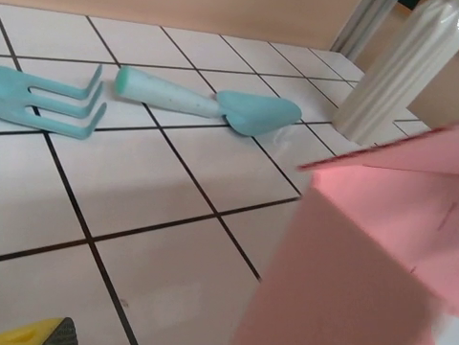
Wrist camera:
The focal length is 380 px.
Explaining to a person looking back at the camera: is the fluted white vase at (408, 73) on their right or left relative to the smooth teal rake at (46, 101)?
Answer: Left.
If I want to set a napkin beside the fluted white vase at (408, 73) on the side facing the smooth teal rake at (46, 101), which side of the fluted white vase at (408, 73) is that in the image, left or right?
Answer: Left.
